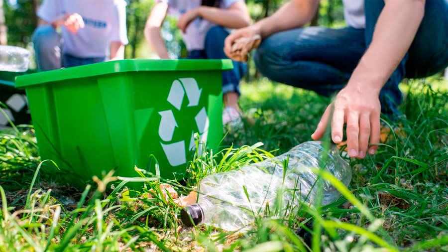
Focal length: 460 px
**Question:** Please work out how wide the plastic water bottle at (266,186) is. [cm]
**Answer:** 8.9 cm.

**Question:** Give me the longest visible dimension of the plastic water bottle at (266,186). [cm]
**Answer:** 32.2 cm.

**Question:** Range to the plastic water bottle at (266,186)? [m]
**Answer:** 0.860 m.

